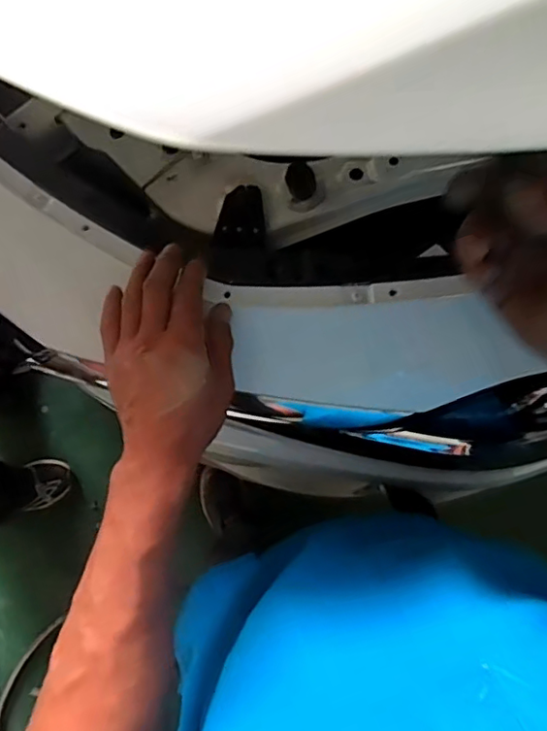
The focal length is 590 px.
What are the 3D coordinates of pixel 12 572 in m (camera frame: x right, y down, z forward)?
(-0.626, 0.488, 1.343)

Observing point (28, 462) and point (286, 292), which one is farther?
point (28, 462)

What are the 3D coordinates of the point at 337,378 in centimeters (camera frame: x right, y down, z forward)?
(6.5, 1.3, 66.0)

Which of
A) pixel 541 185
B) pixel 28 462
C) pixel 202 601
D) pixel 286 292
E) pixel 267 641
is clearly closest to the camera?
pixel 541 185

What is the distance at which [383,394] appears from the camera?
2.126ft

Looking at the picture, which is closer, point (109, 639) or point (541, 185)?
point (541, 185)

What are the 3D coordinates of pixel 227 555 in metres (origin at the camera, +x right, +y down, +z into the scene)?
(-0.073, 0.274, 0.855)

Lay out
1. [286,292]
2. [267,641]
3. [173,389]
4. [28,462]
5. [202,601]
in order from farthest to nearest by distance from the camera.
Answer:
[28,462]
[202,601]
[286,292]
[173,389]
[267,641]

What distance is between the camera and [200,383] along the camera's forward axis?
400 mm

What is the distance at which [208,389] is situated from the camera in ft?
1.337

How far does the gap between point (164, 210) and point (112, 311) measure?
16.5cm

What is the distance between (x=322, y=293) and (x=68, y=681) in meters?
0.323

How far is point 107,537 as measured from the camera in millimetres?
385

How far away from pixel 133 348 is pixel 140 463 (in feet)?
0.260

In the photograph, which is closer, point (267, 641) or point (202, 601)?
point (267, 641)

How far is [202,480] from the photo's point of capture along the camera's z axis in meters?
0.869

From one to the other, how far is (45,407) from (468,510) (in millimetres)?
1124

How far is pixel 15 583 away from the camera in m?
1.347

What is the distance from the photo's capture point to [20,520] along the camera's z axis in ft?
4.399

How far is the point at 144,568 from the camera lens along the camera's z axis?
37.6 centimetres

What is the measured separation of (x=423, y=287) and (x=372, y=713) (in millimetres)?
301

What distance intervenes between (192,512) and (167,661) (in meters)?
0.471

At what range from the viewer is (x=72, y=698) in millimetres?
343
